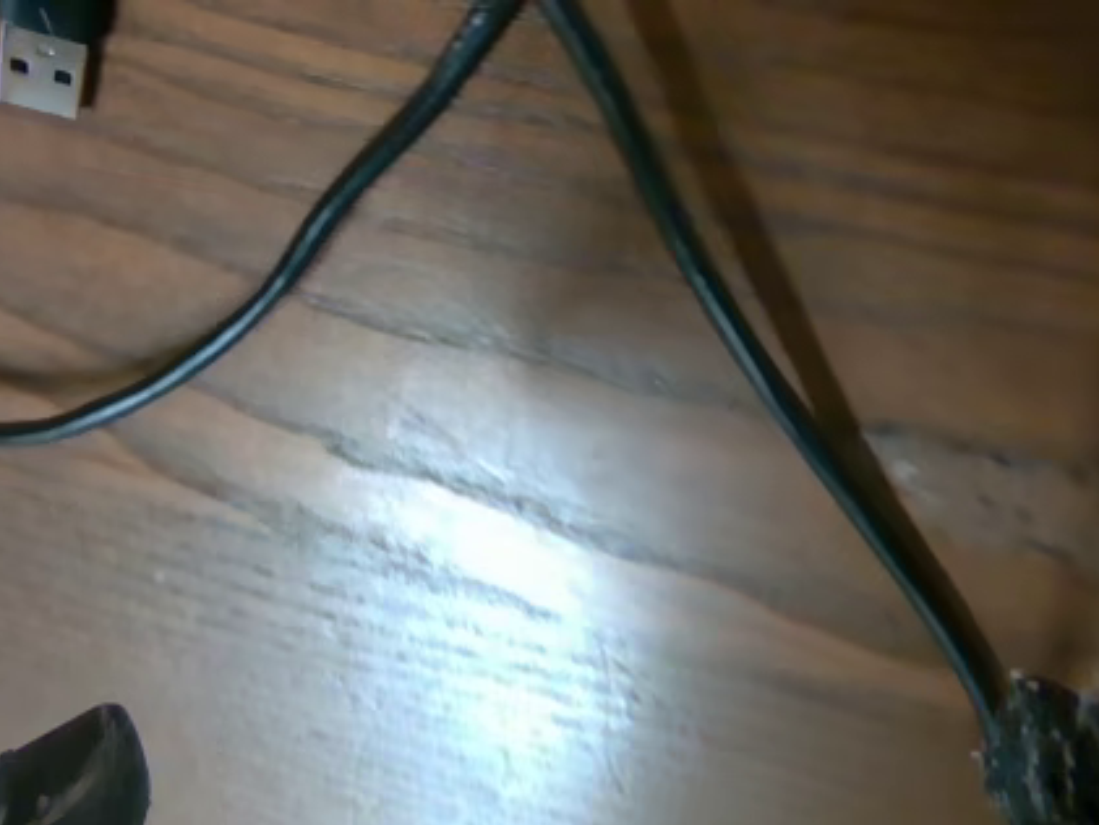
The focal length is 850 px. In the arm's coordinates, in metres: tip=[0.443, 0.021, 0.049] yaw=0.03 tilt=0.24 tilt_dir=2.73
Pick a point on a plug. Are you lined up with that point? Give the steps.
Plug: at (32, 56)
Spot straight below the gripper: (615, 561)
Offset right in the picture ≈ -0.100 m
Offset up in the picture ≈ 0.083 m
Picture right, in the arm's axes = (cos(yaw), sin(yaw)) = (cos(0.03), sin(0.03)) = (1.000, 0.030)
Picture up, in the arm's axes = (-sin(yaw), cos(yaw)) = (-0.030, 1.000)
Move = offset right * picture right + offset up * picture up = -0.100 * (1.000, 0.030) + 0.083 * (-0.030, 1.000) = (-0.102, 0.080) m
Goal = tip + move = (0.443, 0.021) + (-0.102, 0.080) = (0.341, 0.101) m
Distance to move = sqrt((-0.102)^2 + 0.080^2) = 0.130 m
Lined up (within 0.02 m)? 0.130 >= 0.02, so no
